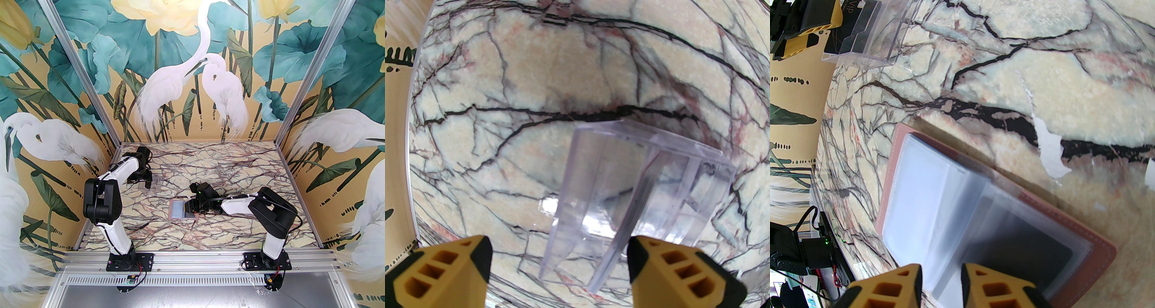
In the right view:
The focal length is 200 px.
1. How far does the sleeve leaf at column 956, row 216 lie from the point of view of this shot? Report lengths in inches. No need to be exact. Number only.
4
